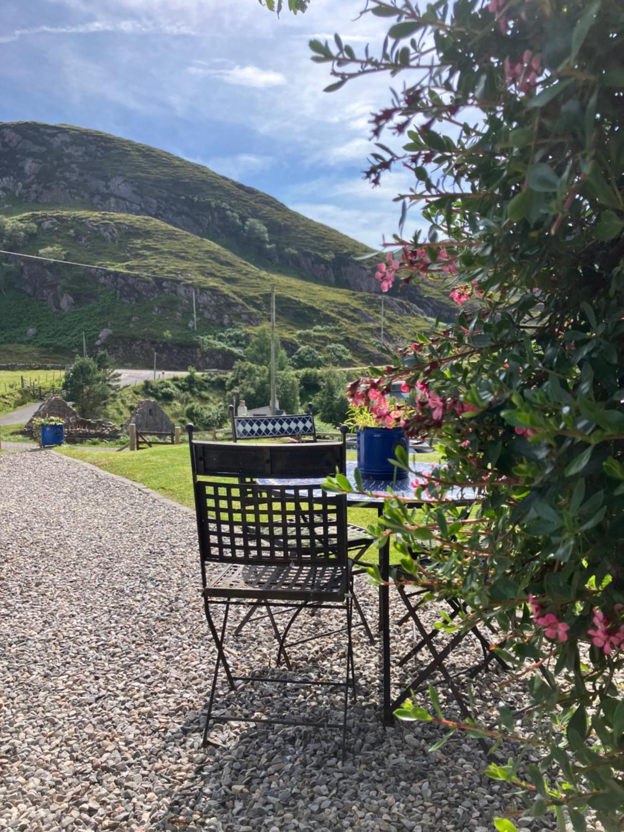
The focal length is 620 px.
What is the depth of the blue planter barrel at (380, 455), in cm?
291.6
